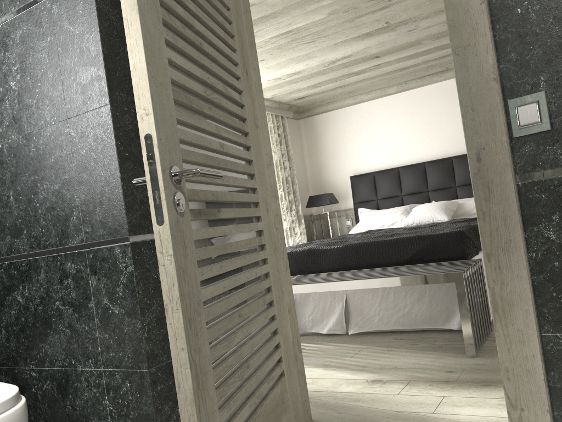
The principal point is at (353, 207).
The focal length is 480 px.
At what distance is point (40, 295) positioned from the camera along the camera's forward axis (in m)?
2.26

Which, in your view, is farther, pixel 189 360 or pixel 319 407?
pixel 319 407

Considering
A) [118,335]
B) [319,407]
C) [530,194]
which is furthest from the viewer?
[319,407]

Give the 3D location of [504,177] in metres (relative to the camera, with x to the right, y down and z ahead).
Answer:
(0.52, -0.10, 1.66)

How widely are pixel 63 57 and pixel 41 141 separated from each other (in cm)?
40

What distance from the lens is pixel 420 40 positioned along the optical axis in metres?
5.19

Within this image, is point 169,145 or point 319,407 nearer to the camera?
point 169,145

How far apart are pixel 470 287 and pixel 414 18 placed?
106 inches

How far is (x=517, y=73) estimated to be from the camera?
5.33ft

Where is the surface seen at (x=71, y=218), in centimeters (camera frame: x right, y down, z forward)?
(-125, 5, 213)

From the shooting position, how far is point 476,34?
168cm

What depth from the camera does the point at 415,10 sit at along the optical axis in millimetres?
4373

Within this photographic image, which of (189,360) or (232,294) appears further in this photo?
(232,294)

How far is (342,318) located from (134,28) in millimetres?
3221

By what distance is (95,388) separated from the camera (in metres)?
2.11

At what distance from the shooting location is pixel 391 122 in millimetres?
7076

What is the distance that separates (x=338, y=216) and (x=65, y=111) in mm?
5575

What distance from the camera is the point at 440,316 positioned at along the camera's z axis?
12.5 ft

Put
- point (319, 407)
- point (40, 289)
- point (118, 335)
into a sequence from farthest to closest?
point (319, 407) → point (40, 289) → point (118, 335)

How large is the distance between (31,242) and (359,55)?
3.96m

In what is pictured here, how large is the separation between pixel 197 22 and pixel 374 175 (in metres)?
5.40

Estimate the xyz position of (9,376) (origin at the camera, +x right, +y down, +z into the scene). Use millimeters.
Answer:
(-1736, 850, 2419)

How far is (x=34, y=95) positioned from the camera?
220 cm
